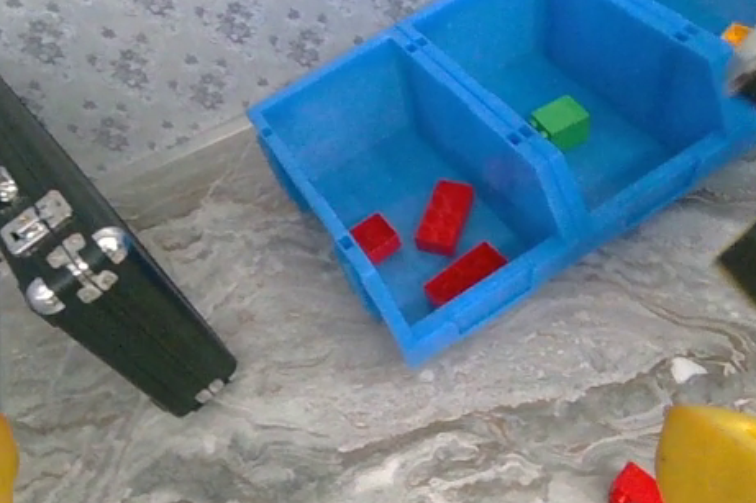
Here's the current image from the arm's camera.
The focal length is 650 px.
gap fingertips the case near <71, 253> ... 0.304 m
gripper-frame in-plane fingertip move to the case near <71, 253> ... left: 0.146 m, then down: 0.109 m
